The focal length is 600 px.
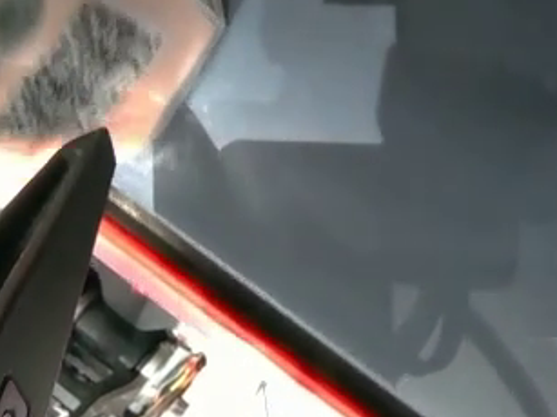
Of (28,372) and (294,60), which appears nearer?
(28,372)

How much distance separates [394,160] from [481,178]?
0.074 feet

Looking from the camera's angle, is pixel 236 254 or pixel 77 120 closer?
pixel 77 120

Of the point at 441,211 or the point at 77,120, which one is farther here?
the point at 441,211

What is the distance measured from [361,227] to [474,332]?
0.040m

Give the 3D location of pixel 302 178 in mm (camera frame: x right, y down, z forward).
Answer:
(6, -8, 153)

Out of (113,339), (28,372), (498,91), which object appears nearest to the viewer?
(28,372)

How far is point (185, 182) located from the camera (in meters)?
0.156

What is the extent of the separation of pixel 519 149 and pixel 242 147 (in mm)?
71

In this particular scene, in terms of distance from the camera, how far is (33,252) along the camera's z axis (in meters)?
0.088

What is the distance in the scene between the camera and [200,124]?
155 millimetres

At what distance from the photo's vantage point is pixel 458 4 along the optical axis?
146 millimetres

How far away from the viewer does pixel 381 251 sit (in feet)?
0.504

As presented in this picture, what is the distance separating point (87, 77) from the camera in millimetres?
99

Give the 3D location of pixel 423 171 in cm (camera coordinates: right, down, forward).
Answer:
(3.7, -1.0, 15.1)

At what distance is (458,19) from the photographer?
14.6 cm

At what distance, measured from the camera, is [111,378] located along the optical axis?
0.830 meters

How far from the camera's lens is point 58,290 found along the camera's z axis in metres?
0.098

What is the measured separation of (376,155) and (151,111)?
57 millimetres

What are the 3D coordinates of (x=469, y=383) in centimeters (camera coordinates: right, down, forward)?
(4.9, 4.5, 15.5)

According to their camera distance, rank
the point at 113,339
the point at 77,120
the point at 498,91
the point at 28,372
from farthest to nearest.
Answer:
the point at 113,339 → the point at 498,91 → the point at 77,120 → the point at 28,372

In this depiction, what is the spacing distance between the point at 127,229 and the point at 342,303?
0.061 meters

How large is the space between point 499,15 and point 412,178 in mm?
47
